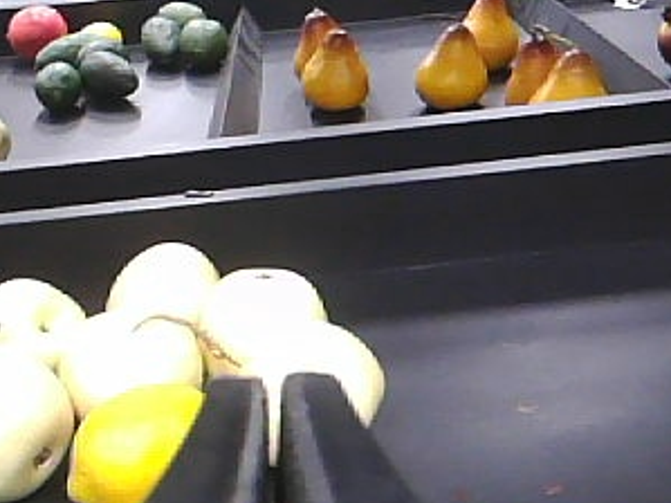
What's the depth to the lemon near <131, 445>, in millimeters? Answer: around 562 mm
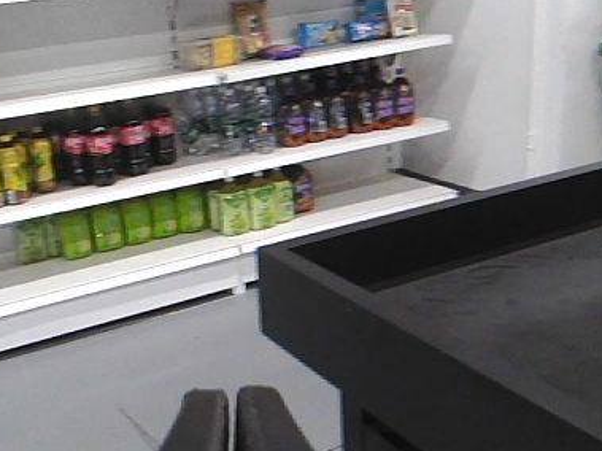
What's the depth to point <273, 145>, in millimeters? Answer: around 2684 mm
